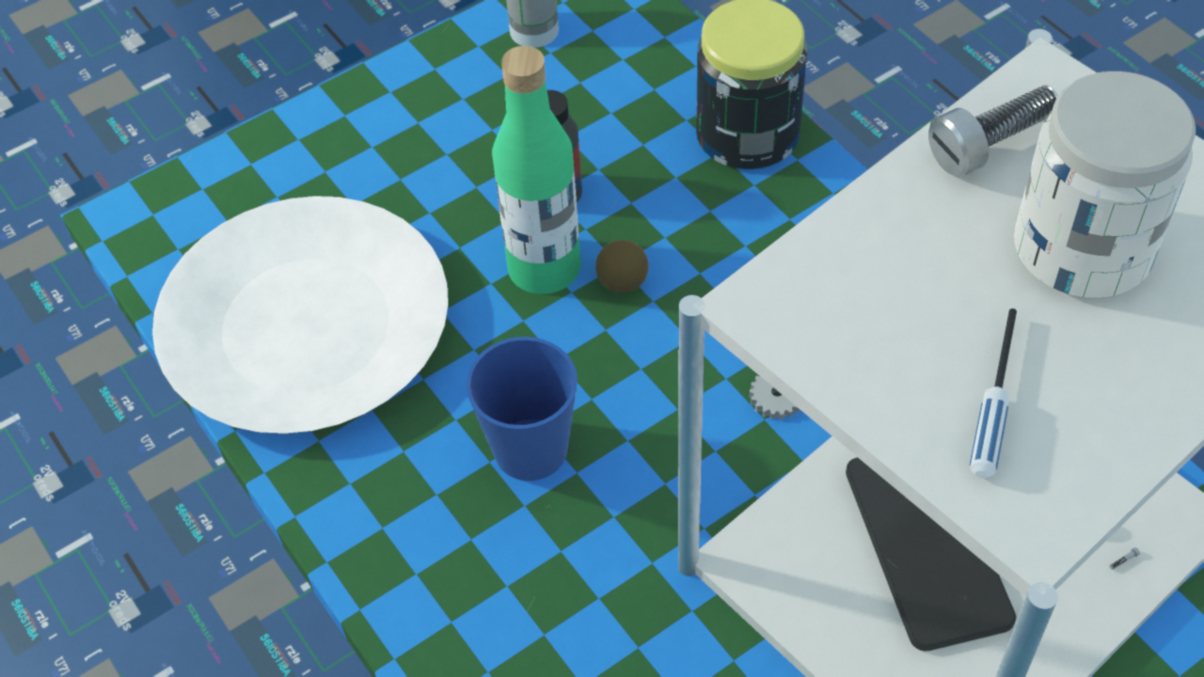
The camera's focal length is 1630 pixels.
range to the phone at pixel x=928, y=569 - 4 feet
deeper object, the spot at x=879, y=612 vs the jar at pixel x=750, y=84 - the jar at pixel x=750, y=84
the cup at pixel x=524, y=398 depth from viewpoint - 4 feet
depth order the spot at x=68, y=339 vs the spot at x=958, y=663 - farther - the spot at x=68, y=339
depth to the spot at x=1200, y=563 - 4 feet
viewer distance to the spot at x=144, y=349 - 7 feet
